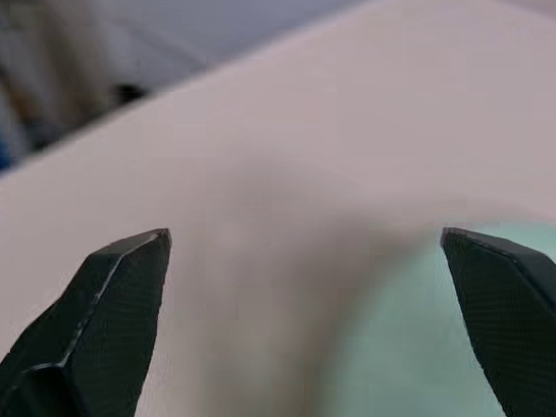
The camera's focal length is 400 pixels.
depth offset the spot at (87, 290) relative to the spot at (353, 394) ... -5.7 centimetres
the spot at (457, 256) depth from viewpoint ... 9.7 centimetres
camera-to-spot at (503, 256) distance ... 7.8 centimetres
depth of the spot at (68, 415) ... 6.0 centimetres
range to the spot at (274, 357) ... 13.7 centimetres
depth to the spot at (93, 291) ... 6.5 centimetres
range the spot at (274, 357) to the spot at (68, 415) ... 8.5 centimetres
